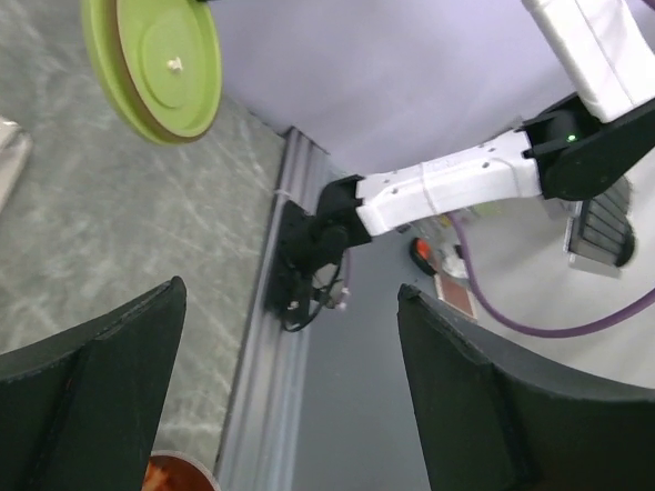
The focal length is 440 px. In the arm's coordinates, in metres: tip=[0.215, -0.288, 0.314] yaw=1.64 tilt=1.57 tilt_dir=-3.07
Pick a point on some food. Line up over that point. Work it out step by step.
Food: at (159, 484)
Going straight down, the gripper lands at: (43, 453)
Gap right in the picture ≈ 0.080 m
Gap up in the picture ≈ -0.016 m
Picture right, in the arm's axes = (cos(yaw), sin(yaw)) = (cos(1.64), sin(1.64)) = (-0.069, 0.998)
Picture up, in the arm's axes = (-sin(yaw), cos(yaw)) = (-0.998, -0.069)
Move = gap right × picture right + gap up × picture up = 0.080 × (-0.069, 0.998) + (-0.016) × (-0.998, -0.069) = (0.010, 0.081) m
Target = tip + move = (0.215, -0.288) + (0.010, 0.081) = (0.225, -0.207) m
Length of the move = √(0.010² + 0.081²) = 0.082 m
Lined up already (within 0.02 m)? 0.082 ≥ 0.02, so no
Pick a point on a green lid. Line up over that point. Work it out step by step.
Green lid: at (149, 34)
Going straight down, the gripper lands at: (43, 453)
Gap right in the picture ≈ -0.074 m (measured in the arm's xy plane; from this camera angle, the point appears right of the landing spot)
Gap up in the picture ≈ 0.164 m
Picture right, in the arm's axes = (cos(yaw), sin(yaw)) = (cos(1.64), sin(1.64)) = (-0.069, 0.998)
Picture up, in the arm's axes = (-sin(yaw), cos(yaw)) = (-0.998, -0.069)
Move = gap right × picture right + gap up × picture up = -0.074 × (-0.069, 0.998) + 0.164 × (-0.998, -0.069) = (-0.159, -0.085) m
Target = tip + move = (0.215, -0.288) + (-0.159, -0.085) = (0.056, -0.373) m
Length of the move = √((-0.159)² + (-0.085)²) = 0.180 m
Lined up already (within 0.02 m)? 0.180 ≥ 0.02, so no
